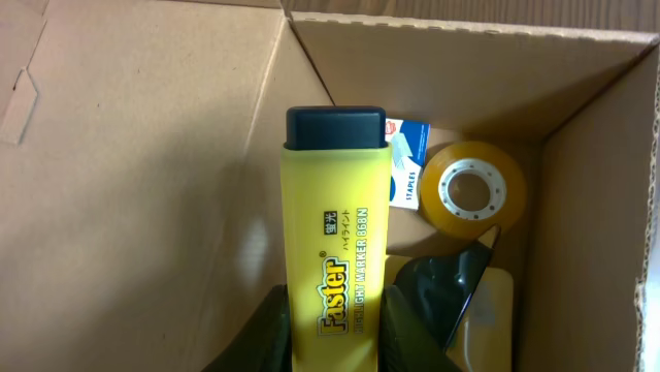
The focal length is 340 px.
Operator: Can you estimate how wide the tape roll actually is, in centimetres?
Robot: 5.7 cm
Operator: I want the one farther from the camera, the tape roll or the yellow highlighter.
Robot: The tape roll
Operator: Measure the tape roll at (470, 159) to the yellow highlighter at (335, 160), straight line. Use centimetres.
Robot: 14.5 cm
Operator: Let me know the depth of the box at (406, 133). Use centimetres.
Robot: 20.3 cm
